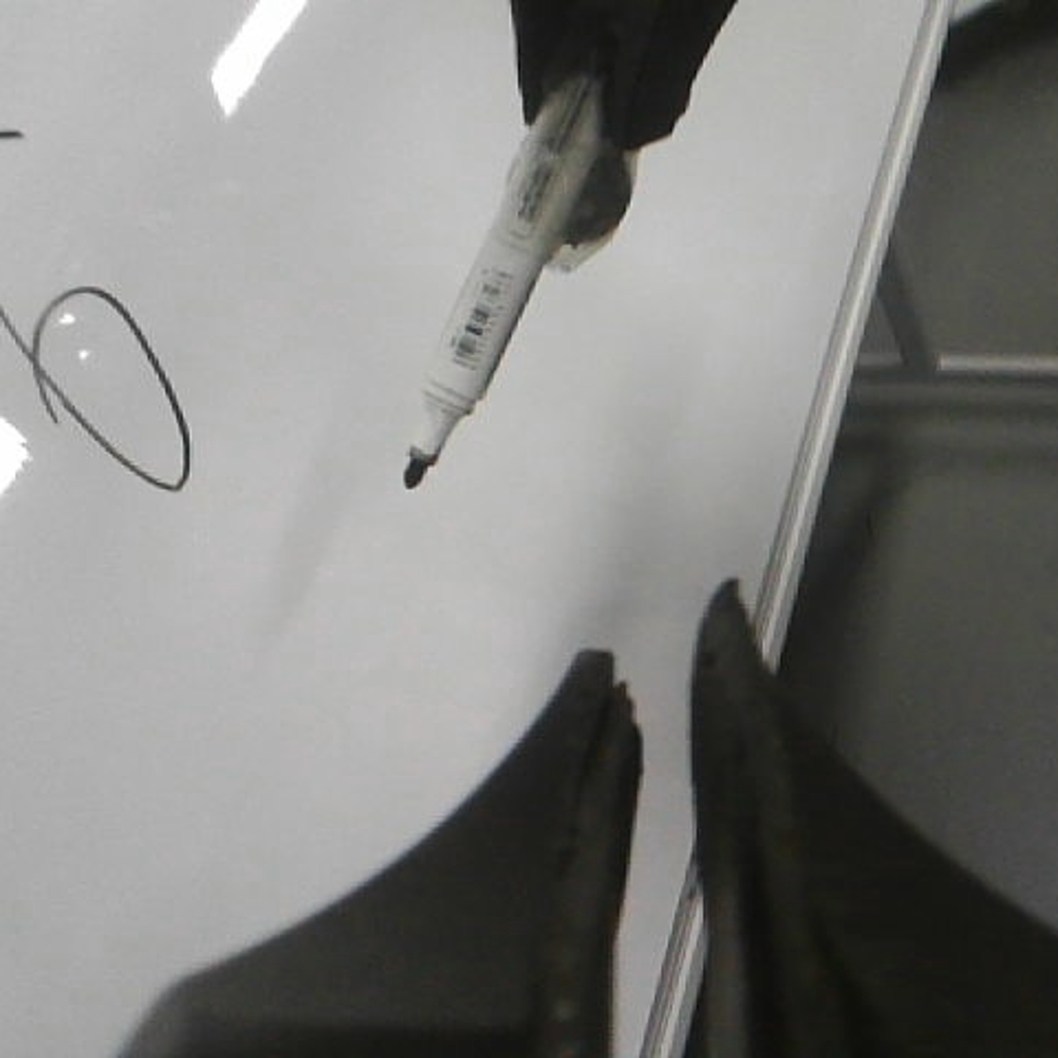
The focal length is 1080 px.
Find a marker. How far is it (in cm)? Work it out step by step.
Location: (558, 153)
Opposite edges: (470, 270), (527, 294)
Apparent size = sqrt((527 - 470)**2 + (294 - 270)**2) = 62 px
Actual size ~ 1.4 cm
Depth = focal length * actual size / apparent size = 1080 * 1.4 / 62 = 24.4 cm
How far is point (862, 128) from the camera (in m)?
0.56
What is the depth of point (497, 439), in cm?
40.6
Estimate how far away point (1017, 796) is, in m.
1.06
